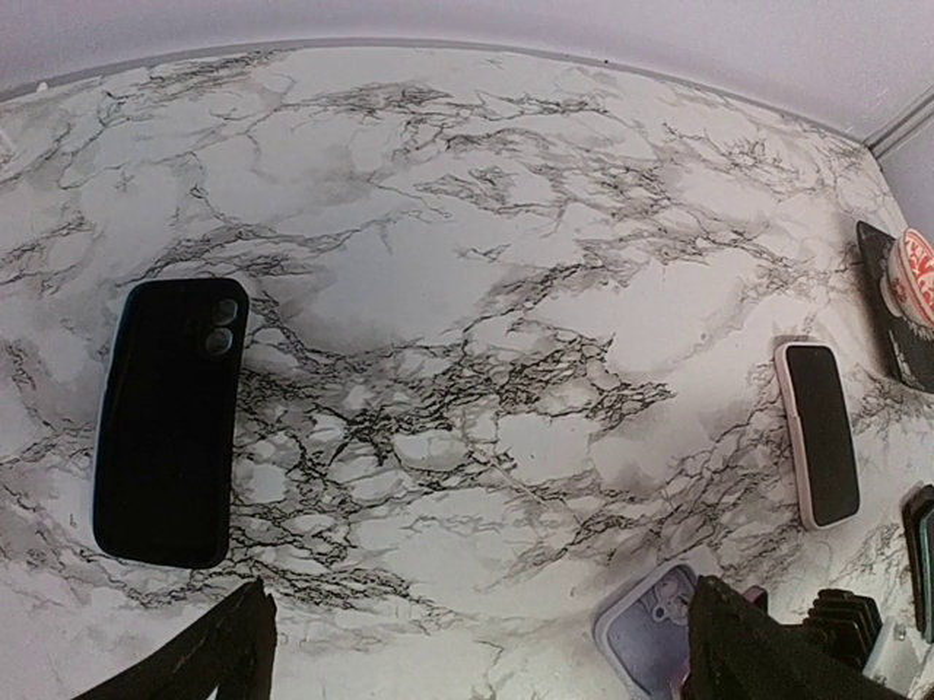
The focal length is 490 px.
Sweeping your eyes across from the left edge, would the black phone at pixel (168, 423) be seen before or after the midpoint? before
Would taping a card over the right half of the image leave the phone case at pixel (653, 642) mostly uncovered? no
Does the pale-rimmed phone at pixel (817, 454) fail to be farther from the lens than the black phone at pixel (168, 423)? no
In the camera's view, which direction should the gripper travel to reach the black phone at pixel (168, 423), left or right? left
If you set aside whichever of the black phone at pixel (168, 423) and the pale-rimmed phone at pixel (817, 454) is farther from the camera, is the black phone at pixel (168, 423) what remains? yes
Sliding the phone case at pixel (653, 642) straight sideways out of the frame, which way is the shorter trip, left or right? right
